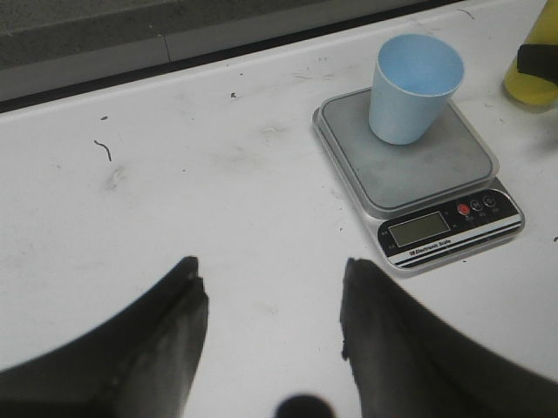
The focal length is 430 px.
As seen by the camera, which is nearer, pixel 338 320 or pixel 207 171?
pixel 338 320

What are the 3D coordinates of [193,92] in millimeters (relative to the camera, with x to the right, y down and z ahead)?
(-102, -114, 505)

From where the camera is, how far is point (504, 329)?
1.219ft

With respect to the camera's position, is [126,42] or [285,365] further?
[126,42]

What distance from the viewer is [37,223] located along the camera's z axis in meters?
0.411

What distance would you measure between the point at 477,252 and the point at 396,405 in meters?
0.362

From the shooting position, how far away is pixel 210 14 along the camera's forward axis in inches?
18.52

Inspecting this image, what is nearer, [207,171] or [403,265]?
[403,265]

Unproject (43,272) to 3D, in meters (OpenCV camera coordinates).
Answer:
(-0.212, 0.074, 0.386)

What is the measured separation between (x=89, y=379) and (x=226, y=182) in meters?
0.381

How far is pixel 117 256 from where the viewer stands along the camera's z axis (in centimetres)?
39.6

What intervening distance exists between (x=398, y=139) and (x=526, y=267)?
0.550 ft

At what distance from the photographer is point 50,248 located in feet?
1.304

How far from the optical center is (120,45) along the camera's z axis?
1.552 feet

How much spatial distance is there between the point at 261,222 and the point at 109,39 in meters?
0.251

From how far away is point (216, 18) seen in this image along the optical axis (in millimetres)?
479

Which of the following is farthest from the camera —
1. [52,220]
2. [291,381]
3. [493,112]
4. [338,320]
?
[493,112]

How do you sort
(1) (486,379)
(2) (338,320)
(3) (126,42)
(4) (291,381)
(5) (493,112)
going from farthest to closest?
(5) (493,112) > (3) (126,42) > (2) (338,320) > (4) (291,381) > (1) (486,379)

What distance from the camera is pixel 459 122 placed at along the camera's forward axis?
1.460ft

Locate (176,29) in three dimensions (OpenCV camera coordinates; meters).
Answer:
(-0.113, -0.177, 0.473)

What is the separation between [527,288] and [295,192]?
0.230m

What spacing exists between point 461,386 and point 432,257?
0.339 m

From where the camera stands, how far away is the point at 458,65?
36.9cm
